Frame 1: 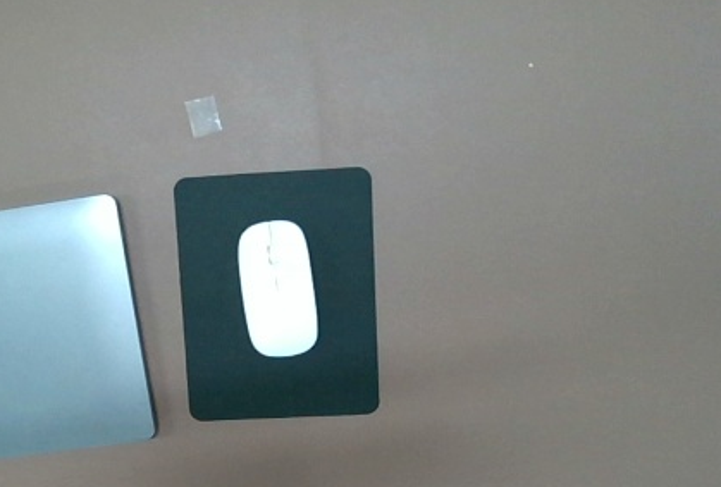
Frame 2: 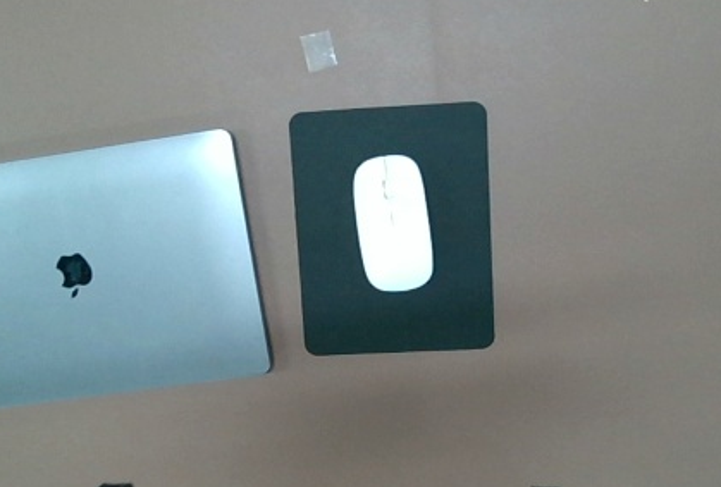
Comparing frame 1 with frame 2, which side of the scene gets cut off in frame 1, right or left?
left
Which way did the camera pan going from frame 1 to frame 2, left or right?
left
